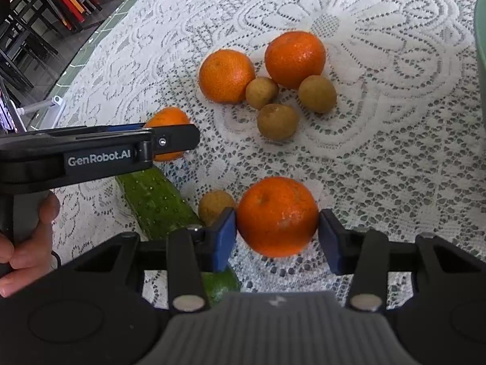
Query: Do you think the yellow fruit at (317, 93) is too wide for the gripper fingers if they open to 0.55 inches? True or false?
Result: true
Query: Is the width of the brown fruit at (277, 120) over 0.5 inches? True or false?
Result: true
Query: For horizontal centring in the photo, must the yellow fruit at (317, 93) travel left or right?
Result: left
